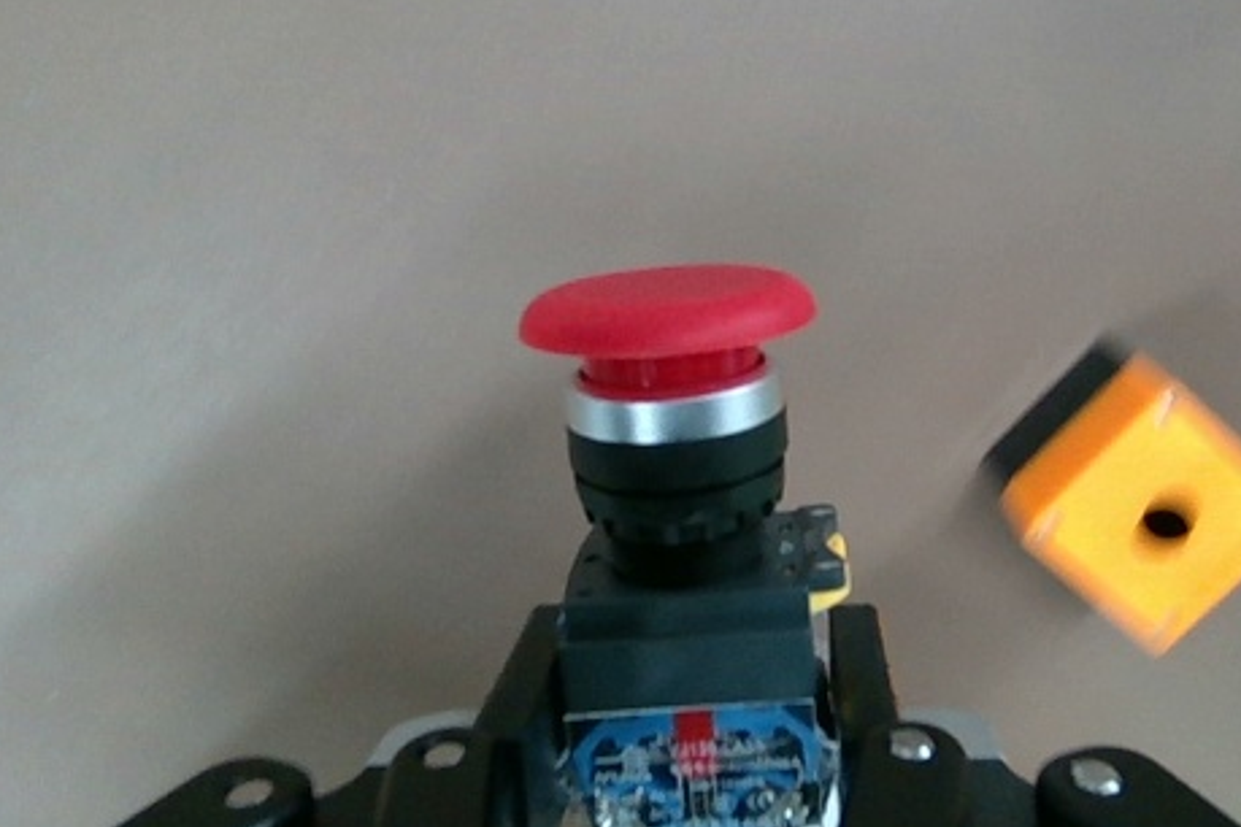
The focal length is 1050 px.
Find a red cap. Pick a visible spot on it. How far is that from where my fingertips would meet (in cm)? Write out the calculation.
Where the fingertips would meet: at (702, 658), depth ≈ 16.4 cm
Red cap: at (661, 333), depth ≈ 13.5 cm
Forward = object depth - fingertip depth = 13.5 - 16.4 = -2.9 cm
Right of the fingertips ≈ -0.3 cm
Down from the fingertips ≈ -5.2 cm
Straight-line distance = √(forward² + right² + down²) = √((-2.9)² + (-0.3)² + (-5.2)²) = 6.0 cm
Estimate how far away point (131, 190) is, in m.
0.386
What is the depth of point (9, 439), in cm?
40.6
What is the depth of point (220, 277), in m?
0.396
